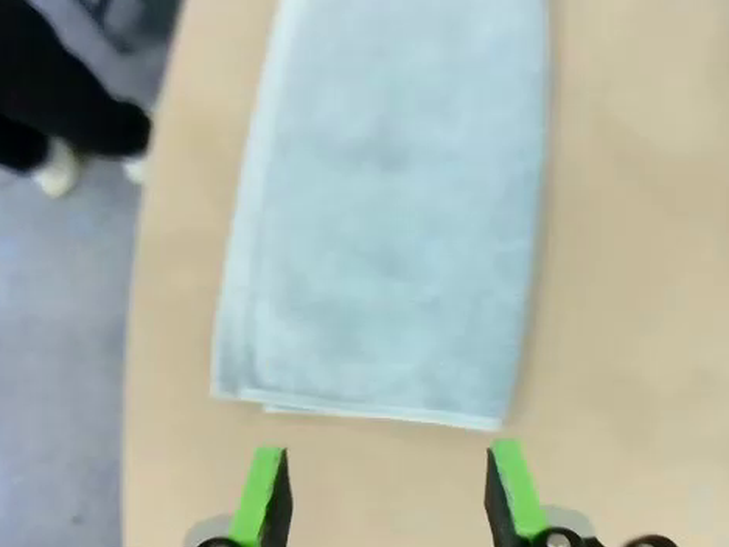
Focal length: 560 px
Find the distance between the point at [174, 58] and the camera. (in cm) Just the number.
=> 37.9
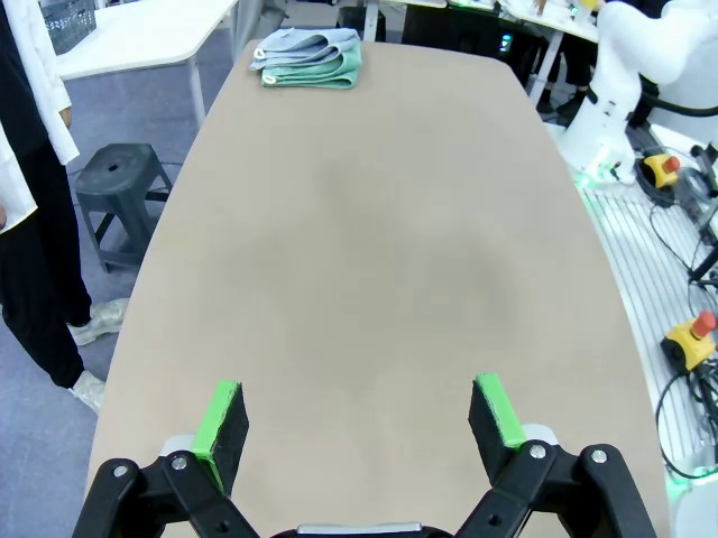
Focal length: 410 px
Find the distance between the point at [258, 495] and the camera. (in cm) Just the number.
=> 30.7
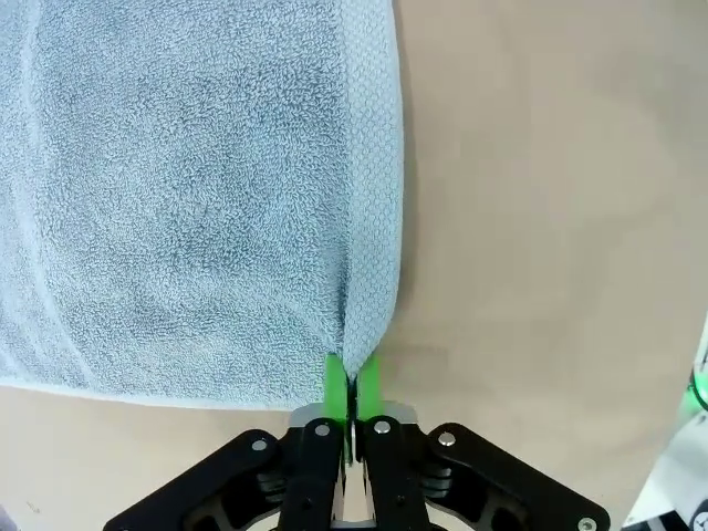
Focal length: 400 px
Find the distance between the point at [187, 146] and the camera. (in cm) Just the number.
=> 13.4
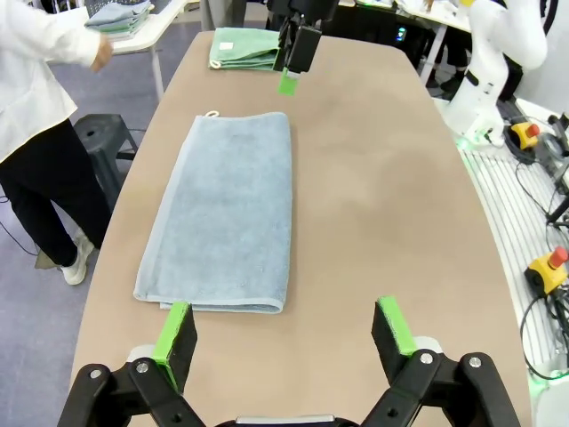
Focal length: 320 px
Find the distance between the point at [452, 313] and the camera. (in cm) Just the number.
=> 37.9
